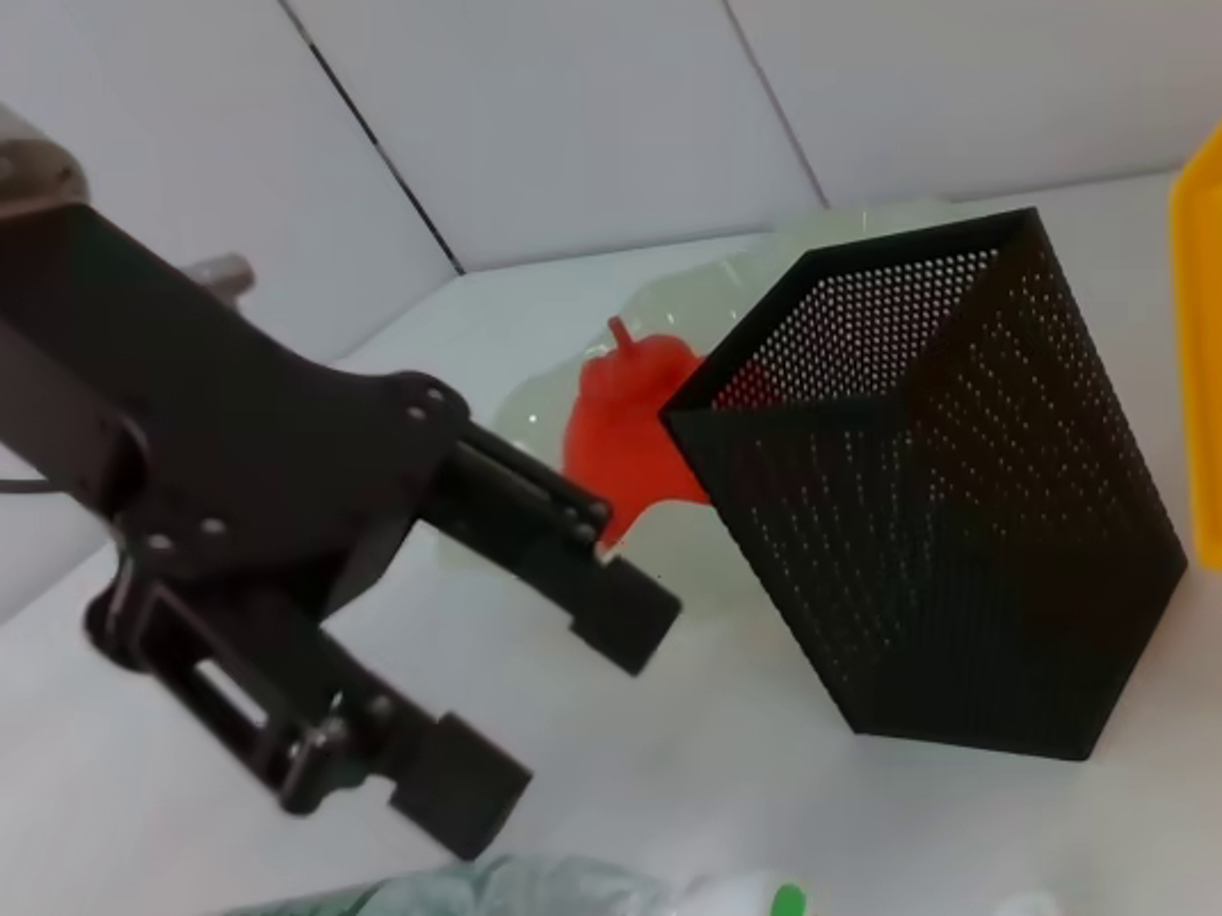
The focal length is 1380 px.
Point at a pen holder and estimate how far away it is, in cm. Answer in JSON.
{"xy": [905, 439], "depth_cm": 28.6}
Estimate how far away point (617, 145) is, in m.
0.81
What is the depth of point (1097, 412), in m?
0.34
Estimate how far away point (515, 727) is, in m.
0.47
